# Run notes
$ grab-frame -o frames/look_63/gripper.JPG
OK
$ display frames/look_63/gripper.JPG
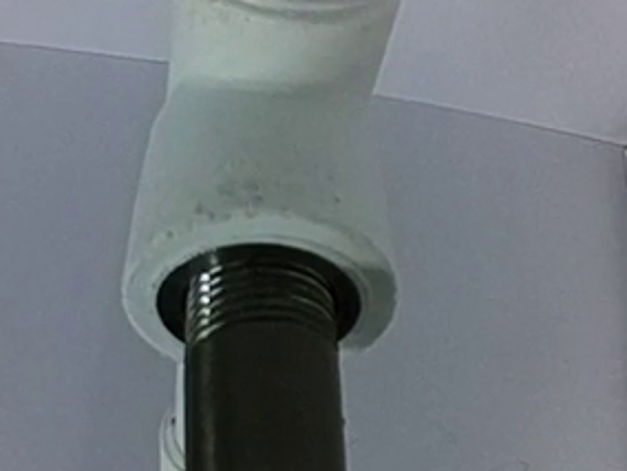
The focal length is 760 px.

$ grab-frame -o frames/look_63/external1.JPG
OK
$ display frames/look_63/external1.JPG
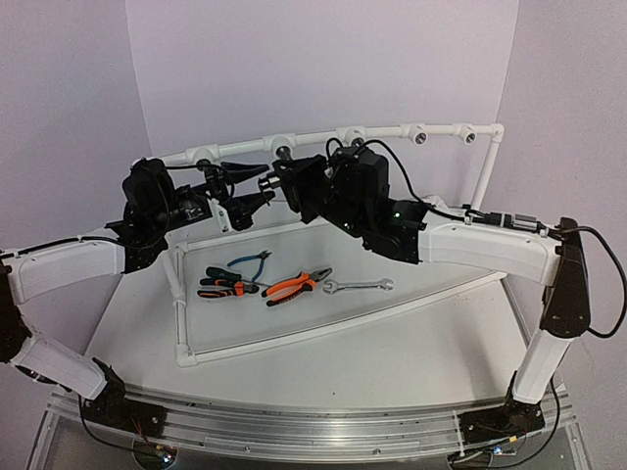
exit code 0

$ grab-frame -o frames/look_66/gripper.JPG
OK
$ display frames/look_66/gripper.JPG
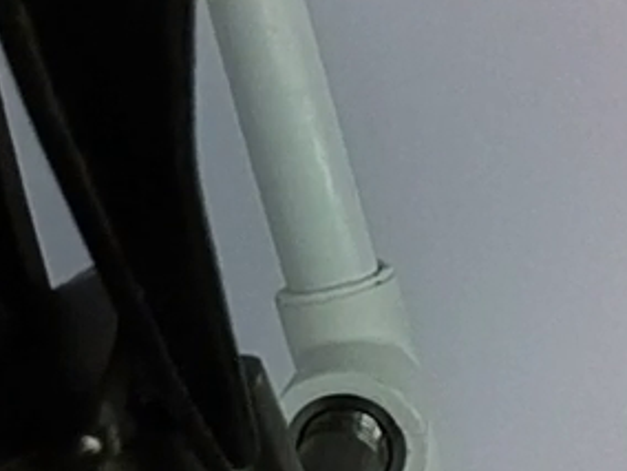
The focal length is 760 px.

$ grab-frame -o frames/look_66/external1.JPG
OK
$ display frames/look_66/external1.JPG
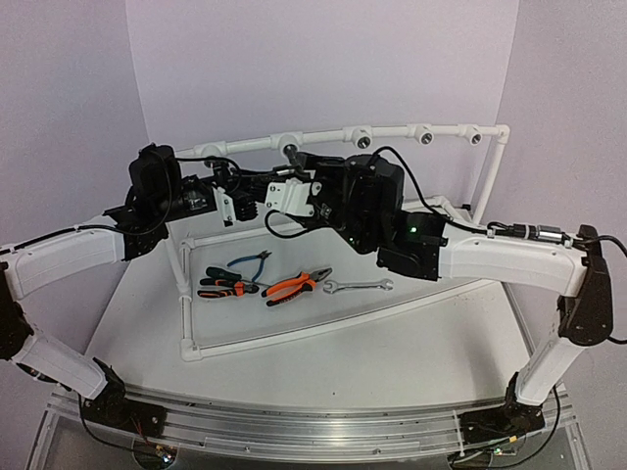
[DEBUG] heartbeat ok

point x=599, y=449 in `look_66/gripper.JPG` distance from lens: 53cm
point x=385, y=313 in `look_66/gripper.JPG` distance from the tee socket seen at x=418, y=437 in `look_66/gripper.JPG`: 3cm
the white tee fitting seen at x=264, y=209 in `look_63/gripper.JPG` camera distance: 9cm
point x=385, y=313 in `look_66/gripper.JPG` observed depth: 20cm
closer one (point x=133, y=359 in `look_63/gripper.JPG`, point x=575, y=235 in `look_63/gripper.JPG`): point x=133, y=359 in `look_63/gripper.JPG`
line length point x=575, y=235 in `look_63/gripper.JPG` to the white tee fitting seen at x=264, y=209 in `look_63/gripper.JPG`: 68cm
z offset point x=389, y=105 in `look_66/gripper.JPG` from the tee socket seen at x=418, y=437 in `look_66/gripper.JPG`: 41cm
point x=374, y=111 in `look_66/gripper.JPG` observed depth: 59cm
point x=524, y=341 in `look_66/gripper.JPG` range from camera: 55cm
